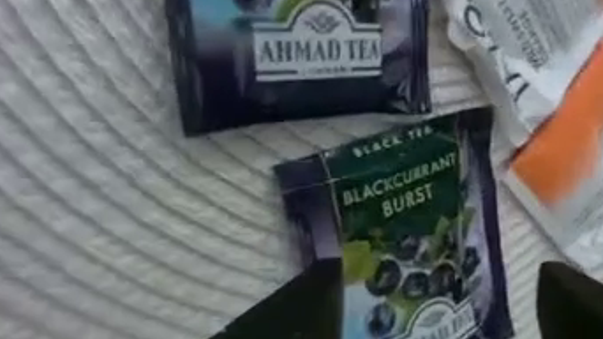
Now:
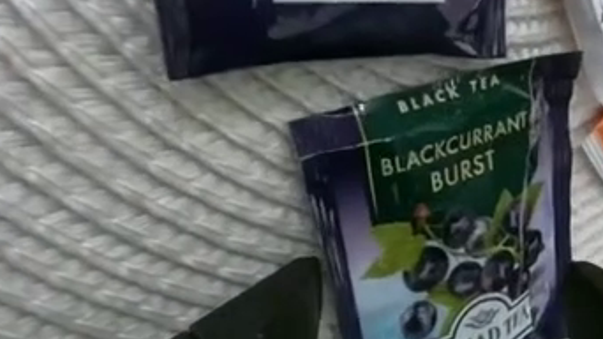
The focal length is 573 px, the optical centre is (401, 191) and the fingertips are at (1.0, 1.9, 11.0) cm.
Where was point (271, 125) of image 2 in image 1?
[256, 169]
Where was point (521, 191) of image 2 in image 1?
[456, 215]
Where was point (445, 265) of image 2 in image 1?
[398, 275]
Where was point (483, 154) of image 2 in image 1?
[423, 186]
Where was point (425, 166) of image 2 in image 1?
[378, 197]
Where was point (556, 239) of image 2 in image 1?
[489, 253]
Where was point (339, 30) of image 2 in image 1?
[304, 99]
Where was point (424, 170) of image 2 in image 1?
[376, 200]
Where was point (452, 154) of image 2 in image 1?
[398, 187]
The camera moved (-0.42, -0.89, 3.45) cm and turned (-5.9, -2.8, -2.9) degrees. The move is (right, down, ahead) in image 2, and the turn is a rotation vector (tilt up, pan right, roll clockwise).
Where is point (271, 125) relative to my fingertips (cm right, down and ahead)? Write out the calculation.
Same point in image 1: (256, 169)
Lens distortion: small
Corrected for the turn = (256, 169) rotated by (5.9, 2.8, 2.9) degrees = (287, 103)
Disparity in y = 103 - 125 = -22 px
Pixels from centre = 103 - 191 = -88 px
Depth = (focal length · move down - pixels from centre · move ahead) / disparity = (573 · (-0.89) - (-88) · 3.45) / (-22) = (-509.97 - (-303.6)) / (-22) = -206.37 / (-22) = 9.4 cm
Right of the camera = (x - centre x) · depth / focal length = (271 - 401) · 9.4 / 573 = -2.1 cm
Down from the camera = (y - centre y) · depth / focal length = (125 - 191) · 9.4 / 573 = -1.1 cm
From the fingertips = (right, down, depth) - fingertips = (-2.1, -1.1, 9.4) - (1.0, 1.9, 11.0) = (-3.1, -3.0, -1.6) cm
Between the fingers? no
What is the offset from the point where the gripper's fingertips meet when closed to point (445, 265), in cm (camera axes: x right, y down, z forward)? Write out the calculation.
Same point in image 1: (398, 275)
Lens distortion: small
Corrected for the turn = (398, 275) rotated by (5.9, 2.8, 2.9) degrees = (423, 216)
Disparity in y = 216 - 265 = -49 px
Pixels from centre = 216 - 191 = 25 px
Depth = (focal length · move down - pixels from centre · move ahead) / disparity = (573 · (-0.89) - 25 · 3.45) / (-49) = (-509.97 - 86.25) / (-49) = -596.22 / (-49) = 12.2 cm
Right of the camera = (x - centre x) · depth / focal length = (445 - 401) · 12.2 / 573 = 0.9 cm
Down from the camera = (y - centre y) · depth / focal length = (265 - 191) · 12.2 / 573 = 1.6 cm
From the fingertips = (right, down, depth) - fingertips = (0.9, 1.6, 12.2) - (1.0, 1.9, 11.0) = (-0.1, -0.3, 1.2) cm
Between the fingers? maybe
